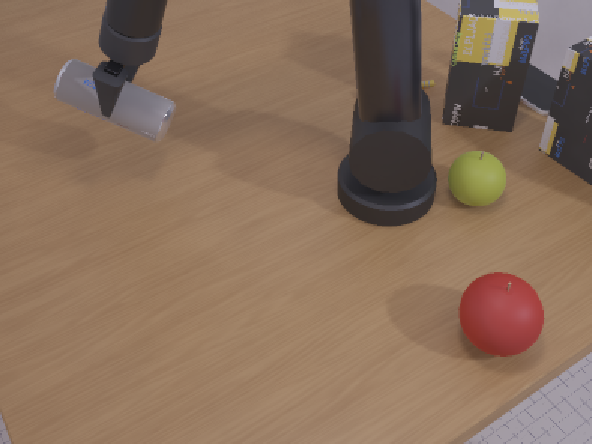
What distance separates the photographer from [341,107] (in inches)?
39.51

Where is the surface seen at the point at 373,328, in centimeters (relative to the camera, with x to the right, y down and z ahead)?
(8.1, 11.0, 74.5)

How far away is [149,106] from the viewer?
0.810 m

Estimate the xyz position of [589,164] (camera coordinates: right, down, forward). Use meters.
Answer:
(0.367, -0.071, 0.873)

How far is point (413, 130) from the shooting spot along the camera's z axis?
0.756 metres

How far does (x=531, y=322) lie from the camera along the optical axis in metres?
0.673

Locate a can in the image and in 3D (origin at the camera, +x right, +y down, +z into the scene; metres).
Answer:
(126, 109), at (-0.195, -0.130, 0.806)

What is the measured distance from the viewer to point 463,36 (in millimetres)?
869

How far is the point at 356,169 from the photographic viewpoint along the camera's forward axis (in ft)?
2.599

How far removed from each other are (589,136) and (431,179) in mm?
203

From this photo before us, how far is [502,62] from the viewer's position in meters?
0.883

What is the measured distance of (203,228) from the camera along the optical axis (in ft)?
2.775
